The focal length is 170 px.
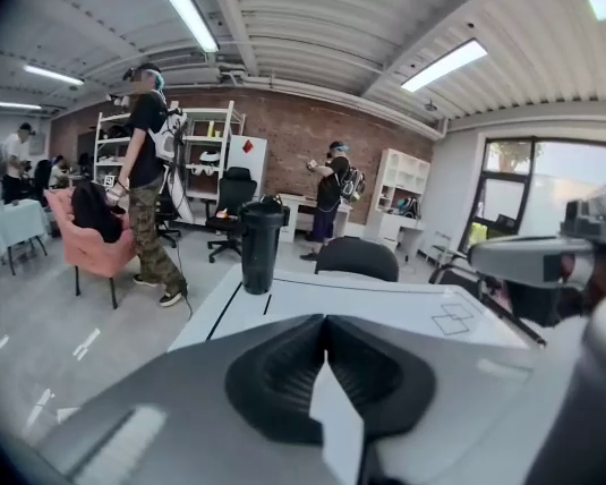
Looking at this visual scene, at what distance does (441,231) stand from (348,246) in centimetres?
282.4

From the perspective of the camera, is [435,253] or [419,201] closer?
[435,253]

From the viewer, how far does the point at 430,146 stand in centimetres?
271.8

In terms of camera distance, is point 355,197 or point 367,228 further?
point 367,228

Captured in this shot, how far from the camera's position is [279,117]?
2.520m

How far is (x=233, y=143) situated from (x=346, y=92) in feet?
7.557

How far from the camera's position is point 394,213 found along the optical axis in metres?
2.772

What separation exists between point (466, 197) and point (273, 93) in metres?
3.774

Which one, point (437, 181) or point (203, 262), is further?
point (437, 181)

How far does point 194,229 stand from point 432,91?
4.407 m

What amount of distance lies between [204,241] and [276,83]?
2.600 m

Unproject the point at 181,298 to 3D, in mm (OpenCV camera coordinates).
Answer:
(-1027, 481, 1289)

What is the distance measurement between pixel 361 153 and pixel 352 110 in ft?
2.726

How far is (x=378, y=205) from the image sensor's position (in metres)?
3.020

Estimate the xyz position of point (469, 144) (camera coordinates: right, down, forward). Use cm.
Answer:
(287.7, -169.2, 187.6)

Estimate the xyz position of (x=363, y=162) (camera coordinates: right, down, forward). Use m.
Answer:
(1.105, -1.496, 2.859)

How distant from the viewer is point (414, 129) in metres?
2.442

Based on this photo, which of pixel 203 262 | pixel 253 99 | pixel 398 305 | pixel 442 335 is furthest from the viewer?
pixel 253 99

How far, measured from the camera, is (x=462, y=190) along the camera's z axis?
210.3 cm

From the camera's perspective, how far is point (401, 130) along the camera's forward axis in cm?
262.6

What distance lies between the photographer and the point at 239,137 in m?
2.099

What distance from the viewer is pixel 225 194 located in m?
2.118

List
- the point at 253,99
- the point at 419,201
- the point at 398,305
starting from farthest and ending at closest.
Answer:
the point at 419,201, the point at 253,99, the point at 398,305
